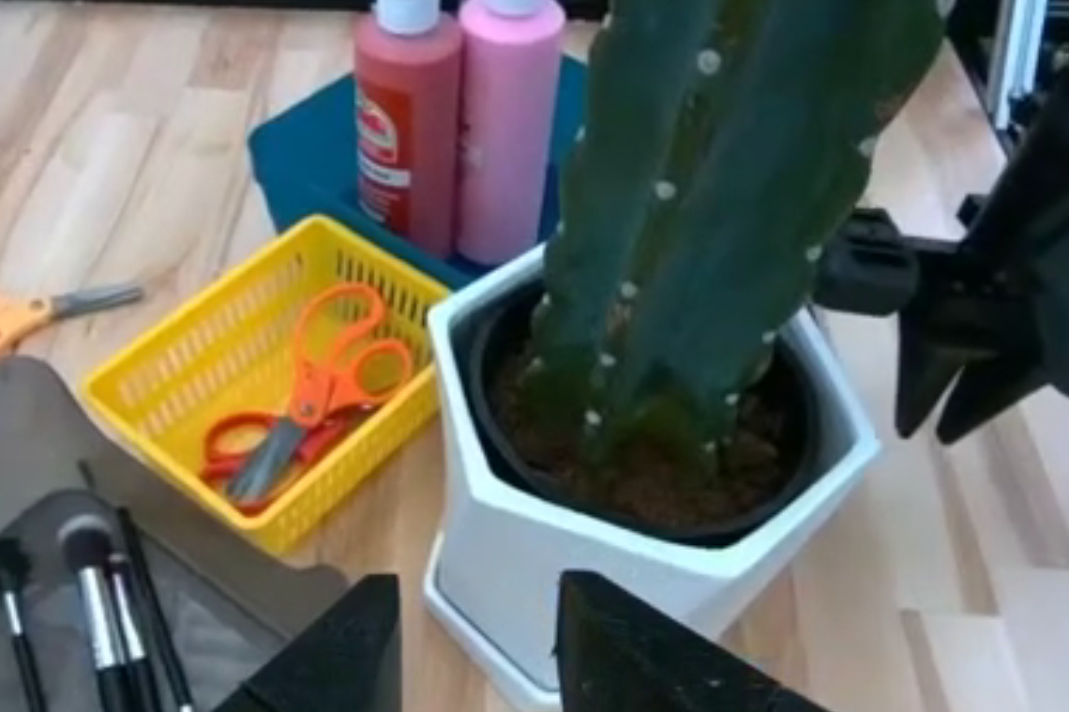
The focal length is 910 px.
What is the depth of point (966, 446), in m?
0.446
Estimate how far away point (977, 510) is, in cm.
42.5
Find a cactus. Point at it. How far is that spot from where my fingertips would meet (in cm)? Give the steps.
Where the fingertips would meet: pixel (492, 618), depth ≈ 11.0 cm
Cactus: pixel (738, 173), depth ≈ 19.1 cm
Ahead = object depth - fingertip depth = 19.1 - 11.0 = 8.1 cm
Right of the fingertips ≈ 6.0 cm
Down from the fingertips ≈ -7.9 cm
Distance = √(ahead² + right² + down²) = √(8.1² + 6.0² + (-7.9)²) = 12.8 cm
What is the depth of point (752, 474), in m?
0.283
